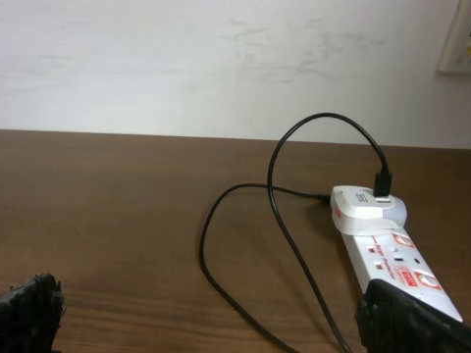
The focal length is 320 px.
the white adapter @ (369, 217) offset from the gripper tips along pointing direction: 0.211 metres.
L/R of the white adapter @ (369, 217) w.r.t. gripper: Right.
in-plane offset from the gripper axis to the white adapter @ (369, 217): 0.161 metres to the right, 0.104 metres down.
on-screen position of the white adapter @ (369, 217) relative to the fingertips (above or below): Above.
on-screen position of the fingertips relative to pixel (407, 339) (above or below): Above.
